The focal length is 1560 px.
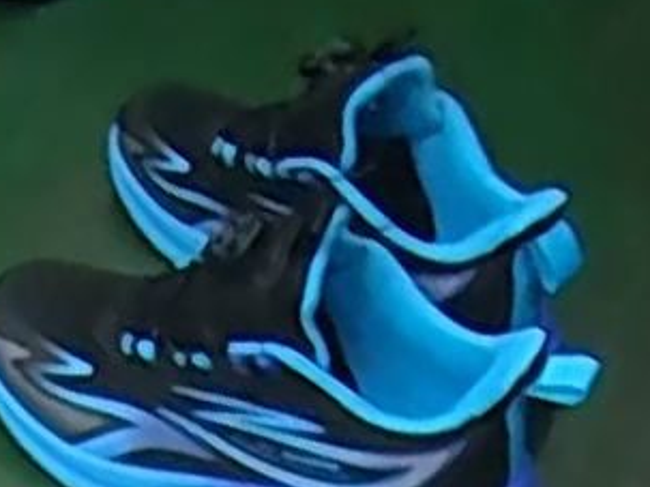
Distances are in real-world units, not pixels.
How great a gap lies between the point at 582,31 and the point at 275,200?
351 mm

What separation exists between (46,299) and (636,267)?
0.27m

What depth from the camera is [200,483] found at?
0.59 metres

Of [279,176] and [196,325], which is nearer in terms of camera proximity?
[196,325]

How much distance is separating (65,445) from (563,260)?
208 mm

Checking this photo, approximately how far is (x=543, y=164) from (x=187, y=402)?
27.3 centimetres

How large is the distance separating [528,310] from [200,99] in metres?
0.21

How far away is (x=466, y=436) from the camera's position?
560 mm

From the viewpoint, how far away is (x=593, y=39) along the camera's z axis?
93.3cm

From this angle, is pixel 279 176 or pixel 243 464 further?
pixel 279 176

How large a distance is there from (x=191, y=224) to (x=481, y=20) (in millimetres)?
310

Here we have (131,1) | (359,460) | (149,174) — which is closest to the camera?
(359,460)

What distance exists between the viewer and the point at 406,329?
604mm

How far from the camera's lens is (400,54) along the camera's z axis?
633 millimetres

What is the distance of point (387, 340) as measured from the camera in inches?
24.06

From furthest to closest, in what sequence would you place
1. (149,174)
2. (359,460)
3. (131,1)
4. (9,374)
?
(131,1)
(149,174)
(9,374)
(359,460)

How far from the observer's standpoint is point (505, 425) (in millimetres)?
559

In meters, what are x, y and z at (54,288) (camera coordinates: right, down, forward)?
(-0.113, 0.019, 0.645)

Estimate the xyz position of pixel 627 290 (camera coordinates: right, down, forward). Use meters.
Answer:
(0.136, 0.022, 0.731)

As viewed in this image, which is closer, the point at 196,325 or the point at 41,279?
the point at 196,325

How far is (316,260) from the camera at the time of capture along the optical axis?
0.55 metres

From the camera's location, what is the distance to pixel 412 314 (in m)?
0.60

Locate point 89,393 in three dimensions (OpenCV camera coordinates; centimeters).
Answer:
(-9.3, 5.9, 60.6)
